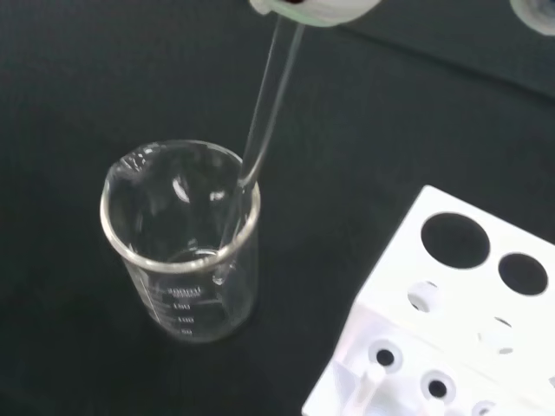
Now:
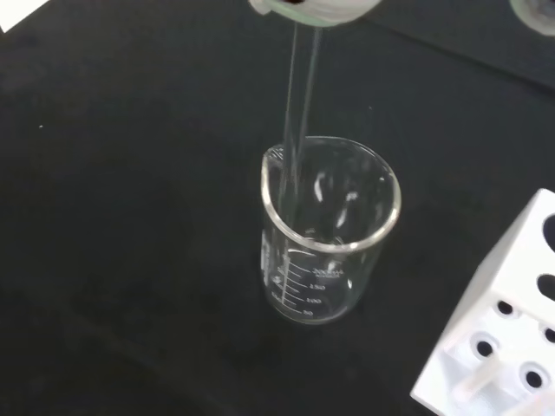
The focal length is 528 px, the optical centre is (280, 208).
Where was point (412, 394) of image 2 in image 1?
[303, 411]
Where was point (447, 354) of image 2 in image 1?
[342, 366]
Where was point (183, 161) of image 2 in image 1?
[66, 168]
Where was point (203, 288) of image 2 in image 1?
[78, 309]
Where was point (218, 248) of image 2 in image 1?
[98, 263]
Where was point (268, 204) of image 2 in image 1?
[105, 220]
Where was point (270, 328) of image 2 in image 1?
[151, 350]
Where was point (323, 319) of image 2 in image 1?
[209, 336]
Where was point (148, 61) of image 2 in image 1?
[36, 59]
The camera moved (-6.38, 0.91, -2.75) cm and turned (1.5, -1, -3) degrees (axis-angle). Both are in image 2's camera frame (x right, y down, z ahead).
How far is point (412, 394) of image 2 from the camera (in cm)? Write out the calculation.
Same point in image 1: (303, 411)
Lens distortion: small
With the camera's turn undone = (303, 411) rotated by (-1.5, 1, 3) degrees = (301, 428)
Shift in x = 301 - 412 = -111 px
Pixels from centre = 301 - 280 = 21 px
Depth = (focal length · move right - pixels from centre · move ahead) / shift = (528 · (-6.38) - 21 · (-2.75)) / (-111) = (-3368.64 - (-57.75)) / (-111) = -3310.89 / (-111) = 29.8 cm
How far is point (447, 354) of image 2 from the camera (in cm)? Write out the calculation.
Same point in image 1: (342, 366)
Lens distortion: small
With the camera's turn undone = (342, 366) rotated by (-1.5, 1, 3) degrees = (343, 385)
Shift in x = 343 - 447 = -104 px
Pixels from centre = 343 - 280 = 63 px
Depth = (focal length · move right - pixels from centre · move ahead) / shift = (528 · (-6.38) - 63 · (-2.75)) / (-104) = (-3368.64 - (-173.25)) / (-104) = -3195.39 / (-104) = 30.7 cm
